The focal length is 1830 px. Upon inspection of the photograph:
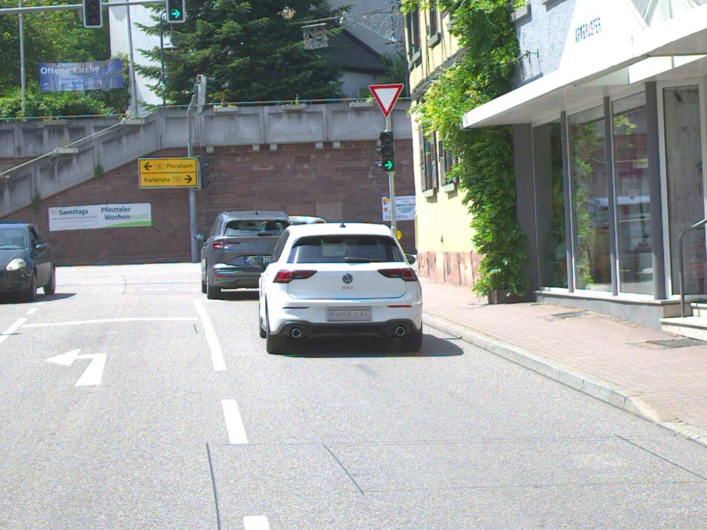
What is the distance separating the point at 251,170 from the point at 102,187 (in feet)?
17.1

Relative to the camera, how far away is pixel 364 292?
19677mm

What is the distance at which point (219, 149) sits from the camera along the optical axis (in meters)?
63.5

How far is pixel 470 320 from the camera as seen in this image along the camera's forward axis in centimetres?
2410

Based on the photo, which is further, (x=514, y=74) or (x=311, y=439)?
(x=514, y=74)

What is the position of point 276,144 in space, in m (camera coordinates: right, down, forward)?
(-2.70, -4.19, 63.83)

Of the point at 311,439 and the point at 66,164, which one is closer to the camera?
the point at 311,439

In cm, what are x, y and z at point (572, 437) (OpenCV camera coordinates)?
(152, 119, 1266)

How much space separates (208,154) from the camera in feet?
207

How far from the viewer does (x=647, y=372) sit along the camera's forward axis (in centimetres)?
1605

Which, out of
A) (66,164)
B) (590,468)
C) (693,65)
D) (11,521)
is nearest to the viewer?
(11,521)

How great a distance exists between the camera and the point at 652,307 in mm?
20919

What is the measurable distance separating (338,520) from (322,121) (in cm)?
5470

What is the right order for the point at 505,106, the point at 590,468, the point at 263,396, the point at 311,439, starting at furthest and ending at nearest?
the point at 505,106 > the point at 263,396 > the point at 311,439 > the point at 590,468

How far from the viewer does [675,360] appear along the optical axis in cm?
1687

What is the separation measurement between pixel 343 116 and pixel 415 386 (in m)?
47.7

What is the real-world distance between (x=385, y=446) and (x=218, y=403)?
320cm

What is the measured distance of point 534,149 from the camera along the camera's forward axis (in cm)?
2642

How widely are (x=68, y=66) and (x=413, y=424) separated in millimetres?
58199

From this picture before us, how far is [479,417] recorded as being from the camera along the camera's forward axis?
550 inches

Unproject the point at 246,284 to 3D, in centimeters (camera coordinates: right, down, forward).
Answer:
(-193, 34, 3311)

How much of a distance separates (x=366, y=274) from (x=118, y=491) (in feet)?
31.6

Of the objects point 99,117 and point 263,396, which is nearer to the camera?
point 263,396
